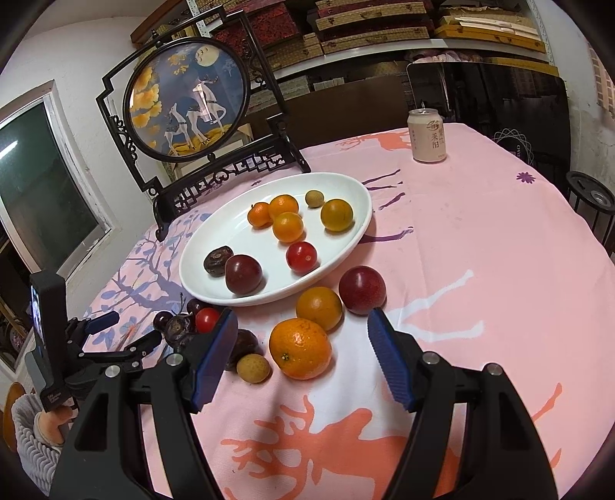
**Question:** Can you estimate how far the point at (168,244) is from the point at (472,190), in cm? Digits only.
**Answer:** 54.5

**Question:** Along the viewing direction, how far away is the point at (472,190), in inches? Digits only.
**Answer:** 9.7

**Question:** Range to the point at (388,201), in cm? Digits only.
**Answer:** 28.9

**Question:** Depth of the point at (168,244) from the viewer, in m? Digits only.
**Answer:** 0.440

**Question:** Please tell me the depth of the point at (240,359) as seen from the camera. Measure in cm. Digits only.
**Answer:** 16.5

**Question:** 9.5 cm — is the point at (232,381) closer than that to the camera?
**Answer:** no

